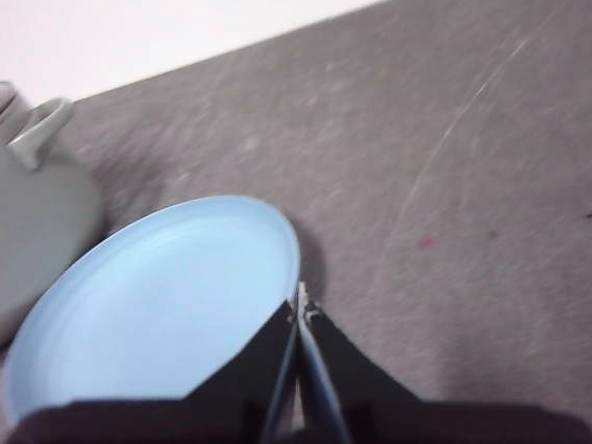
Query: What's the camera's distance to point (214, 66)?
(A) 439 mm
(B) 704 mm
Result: B
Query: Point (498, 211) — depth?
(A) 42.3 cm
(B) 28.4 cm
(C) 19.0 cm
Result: B
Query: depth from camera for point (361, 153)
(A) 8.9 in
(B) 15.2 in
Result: B
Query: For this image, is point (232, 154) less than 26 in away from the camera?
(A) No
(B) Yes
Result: B
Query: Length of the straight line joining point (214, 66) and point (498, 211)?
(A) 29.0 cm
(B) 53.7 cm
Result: B
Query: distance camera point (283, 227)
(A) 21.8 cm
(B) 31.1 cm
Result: B
